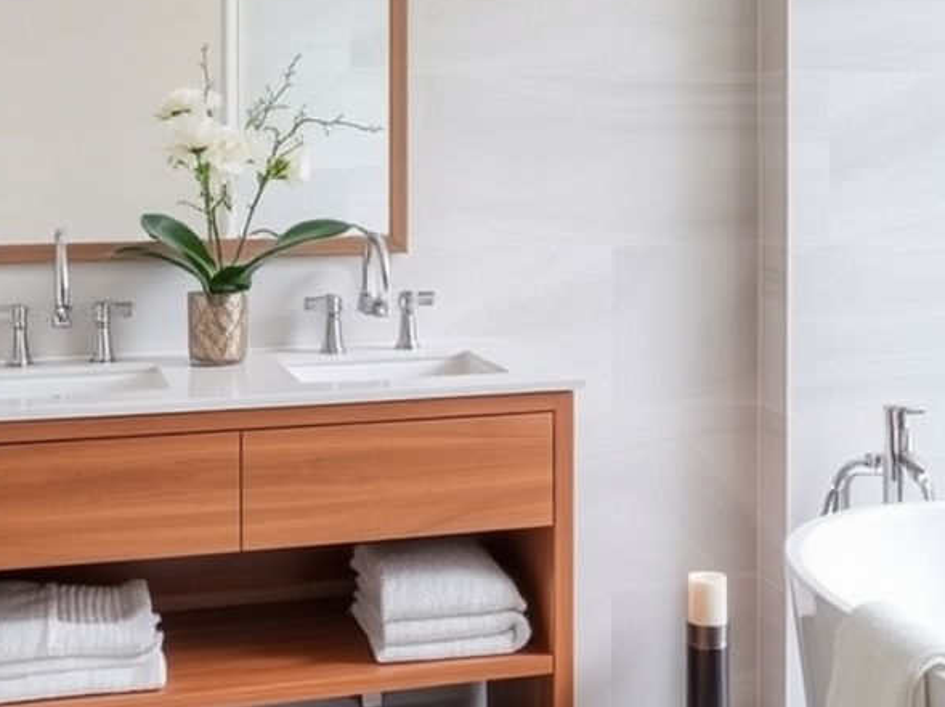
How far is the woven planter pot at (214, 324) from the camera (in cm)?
294.1
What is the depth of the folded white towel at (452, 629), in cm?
281.1
